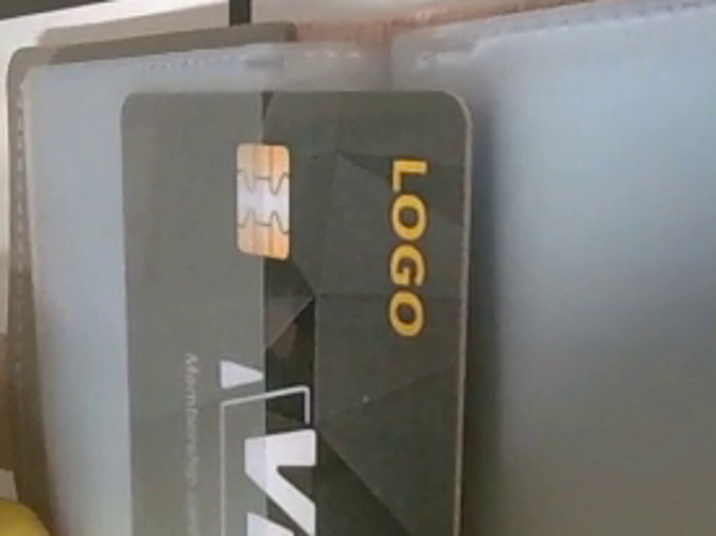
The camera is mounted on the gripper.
* **estimated depth of the point at (290, 407):** 0.10 m
* **closer to camera (the point at (623, 386) vs the point at (240, 407)):** the point at (623, 386)
* **extra camera distance the point at (295, 11) compared to the point at (342, 209):** 0.02 m
* **how much farther the point at (183, 3) is than the point at (628, 493):** 0.05 m
